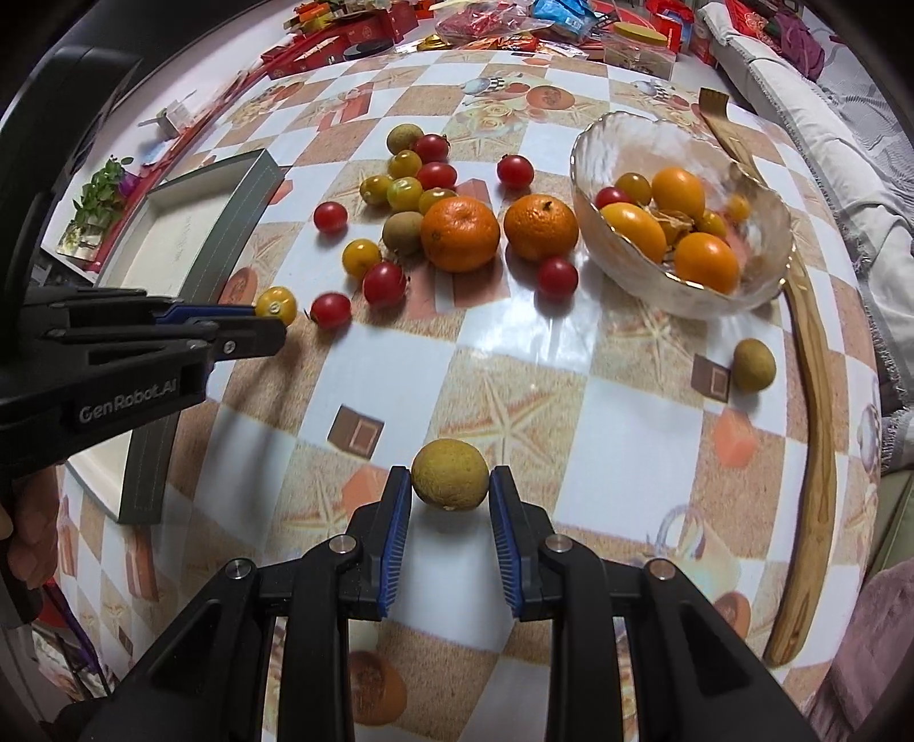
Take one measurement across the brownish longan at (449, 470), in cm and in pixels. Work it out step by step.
Real size ~ 2.6 cm
Endpoints: (448, 510), (451, 438)
Apparent size = sqrt((451 - 448)**2 + (510 - 438)**2) = 72 px
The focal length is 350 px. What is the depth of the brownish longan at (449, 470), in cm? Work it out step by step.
Depth = focal length * real size / apparent size = 350 * 2.6 / 72 = 12.6 cm
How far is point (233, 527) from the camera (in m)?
0.160
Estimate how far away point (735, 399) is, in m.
0.135
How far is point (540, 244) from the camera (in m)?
0.152
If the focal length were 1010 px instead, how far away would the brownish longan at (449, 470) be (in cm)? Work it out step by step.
Depth = focal length * real size / apparent size = 1010 * 2.6 / 72 = 36.5 cm
